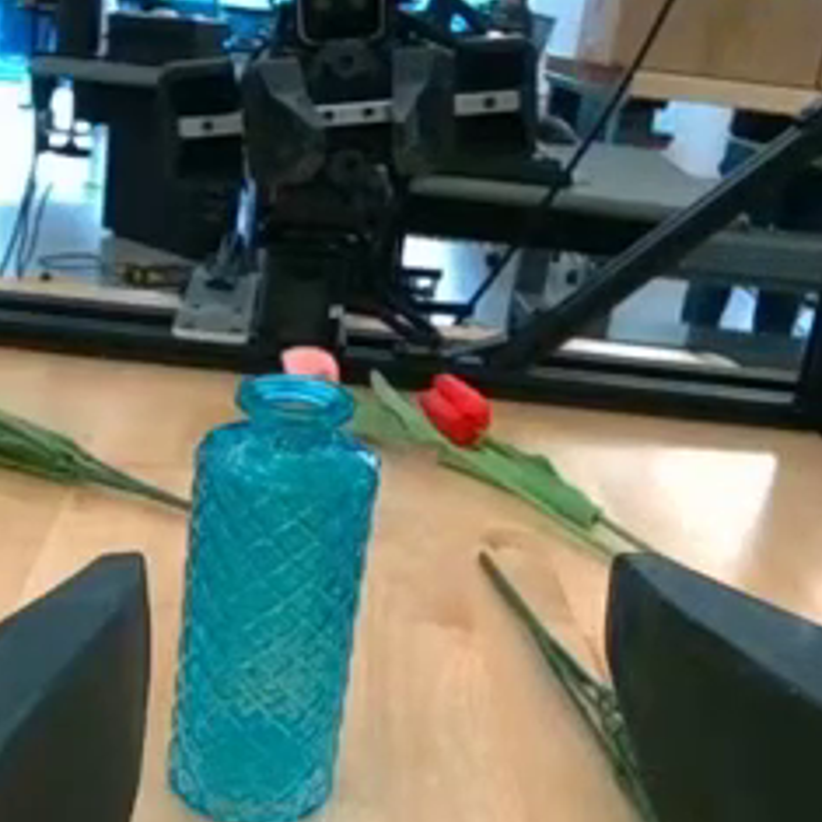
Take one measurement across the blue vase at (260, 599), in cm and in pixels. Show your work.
Actual size ≈ 4.9 cm
Edges: (187, 593), (355, 609)
Size in the image = sqrt((355 - 187)^2 + (609 - 593)^2) = 169 px
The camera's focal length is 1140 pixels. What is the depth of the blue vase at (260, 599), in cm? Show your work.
Depth = focal length * actual size / size in the image = 1140 * 4.9 / 169 = 33.1 cm
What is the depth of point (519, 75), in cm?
56.9
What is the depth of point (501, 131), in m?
0.582
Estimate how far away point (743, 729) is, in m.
0.082
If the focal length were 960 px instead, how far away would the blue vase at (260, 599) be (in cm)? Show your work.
Depth = focal length * actual size / size in the image = 960 * 4.9 / 169 = 27.8 cm
